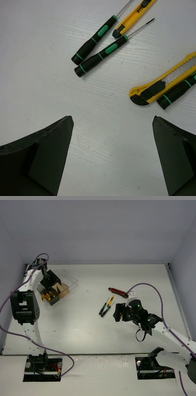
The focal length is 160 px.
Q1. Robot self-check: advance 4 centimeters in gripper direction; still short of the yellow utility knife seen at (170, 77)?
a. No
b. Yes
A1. b

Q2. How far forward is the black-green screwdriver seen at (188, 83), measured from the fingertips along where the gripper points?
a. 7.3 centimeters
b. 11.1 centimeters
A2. a

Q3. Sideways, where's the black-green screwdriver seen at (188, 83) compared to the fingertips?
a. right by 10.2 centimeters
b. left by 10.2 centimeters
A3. a

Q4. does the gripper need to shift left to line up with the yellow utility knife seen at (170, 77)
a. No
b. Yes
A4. a

